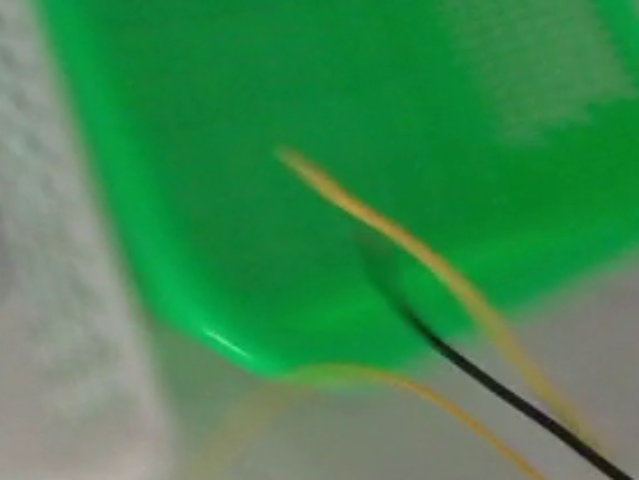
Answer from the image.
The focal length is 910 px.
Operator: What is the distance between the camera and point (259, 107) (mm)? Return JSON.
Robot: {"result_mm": 399}
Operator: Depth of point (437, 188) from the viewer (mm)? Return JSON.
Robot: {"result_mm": 434}
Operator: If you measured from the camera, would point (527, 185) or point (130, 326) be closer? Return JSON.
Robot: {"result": "point (130, 326)"}
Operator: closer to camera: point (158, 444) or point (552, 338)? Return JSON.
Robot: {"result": "point (158, 444)"}
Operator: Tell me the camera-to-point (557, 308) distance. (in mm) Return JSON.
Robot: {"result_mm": 455}
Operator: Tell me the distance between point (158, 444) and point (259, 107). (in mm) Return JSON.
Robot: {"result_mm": 193}
